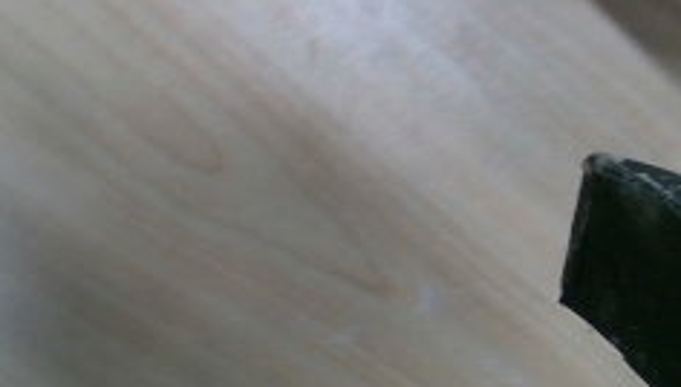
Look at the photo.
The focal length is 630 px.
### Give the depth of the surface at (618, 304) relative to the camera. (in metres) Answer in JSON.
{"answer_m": 0.089}

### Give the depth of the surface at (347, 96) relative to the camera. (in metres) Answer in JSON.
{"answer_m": 0.134}

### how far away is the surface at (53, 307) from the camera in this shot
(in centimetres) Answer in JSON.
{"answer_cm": 12.5}

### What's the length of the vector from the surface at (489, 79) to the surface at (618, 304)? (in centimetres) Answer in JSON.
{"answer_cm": 6.8}

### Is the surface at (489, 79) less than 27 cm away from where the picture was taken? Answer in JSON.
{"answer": true}

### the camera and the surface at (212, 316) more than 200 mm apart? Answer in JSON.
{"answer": false}

